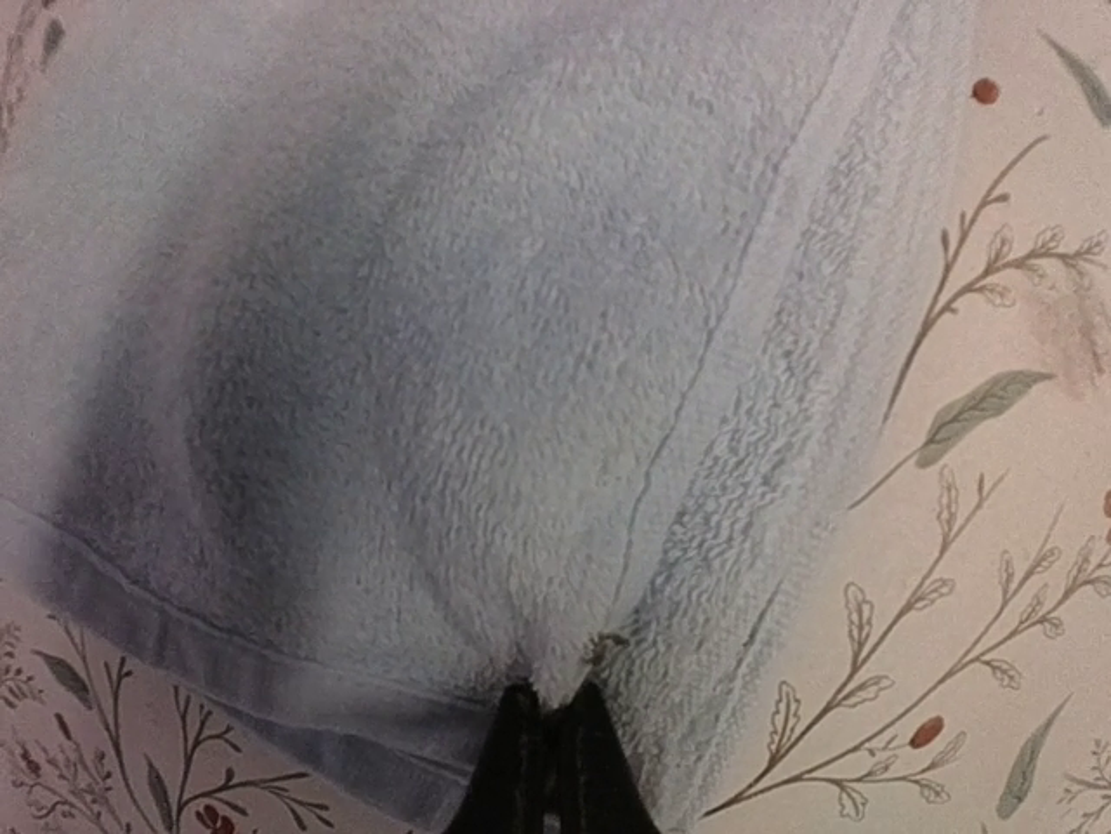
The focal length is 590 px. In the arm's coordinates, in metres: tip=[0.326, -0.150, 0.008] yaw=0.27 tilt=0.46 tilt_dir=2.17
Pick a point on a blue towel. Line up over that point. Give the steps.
Blue towel: at (434, 348)
Where the gripper would land: (557, 690)
Gap right in the picture ≈ -0.021 m
Gap up in the picture ≈ 0.063 m
Picture right, in the arm's axes = (cos(yaw), sin(yaw)) = (cos(0.27), sin(0.27)) = (0.964, 0.267)
Picture up, in the arm's axes = (-sin(yaw), cos(yaw)) = (-0.267, 0.964)
Move = gap right · picture right + gap up · picture up = -0.021 · (0.964, 0.267) + 0.063 · (-0.267, 0.964) = (-0.037, 0.055) m
New position = tip + move = (0.326, -0.150) + (-0.037, 0.055) = (0.289, -0.095) m
Length of the move = √((-0.037)² + 0.055²) = 0.066 m
Already lined up (within 0.02 m)? 0.066 ≥ 0.02, so no
